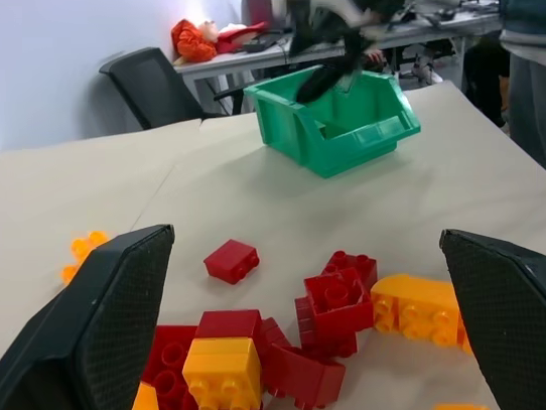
What distance is pixel (401, 311) from the camera at, in cm?
=> 23.0 centimetres.
quick check: pixel (378, 102) or pixel (512, 31) closer to cam?
=> Pixel (378, 102).
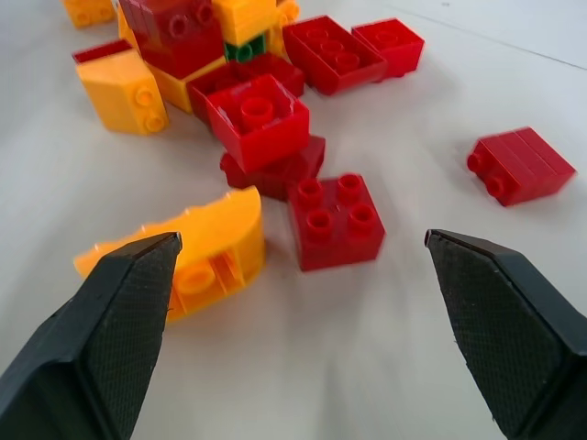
What distance is pixel (277, 85) from the camera at, in cm?
=> 15.8 centimetres.
quick check: pixel (135, 361) or pixel (282, 19) closer to cam?
=> Pixel (135, 361).
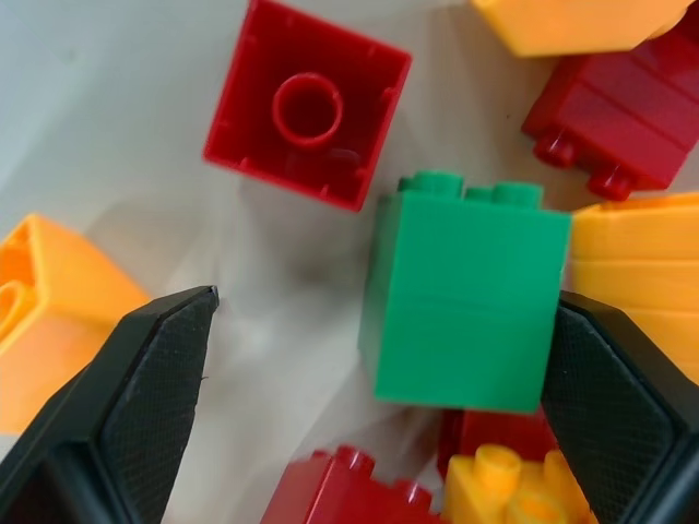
What distance is pixel (590, 71) from the camera at, in cm?
=> 8.7 centimetres.
quick check: pixel (187, 335) or pixel (226, 186) closer to cam?
=> Pixel (187, 335).
